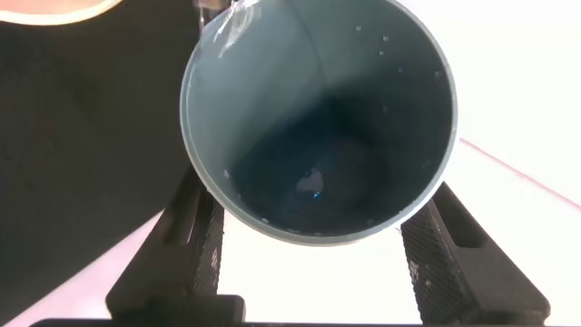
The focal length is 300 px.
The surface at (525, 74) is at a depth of 0.403 meters.
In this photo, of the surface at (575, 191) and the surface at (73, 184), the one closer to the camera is the surface at (73, 184).
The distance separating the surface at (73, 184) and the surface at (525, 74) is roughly 0.556 meters.
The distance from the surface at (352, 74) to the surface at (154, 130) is 0.237 meters.
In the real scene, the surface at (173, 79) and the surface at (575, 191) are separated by 0.575 meters, point to point.
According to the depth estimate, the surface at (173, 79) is 0.273 meters from the camera.
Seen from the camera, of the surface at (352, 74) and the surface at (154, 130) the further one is the surface at (154, 130).
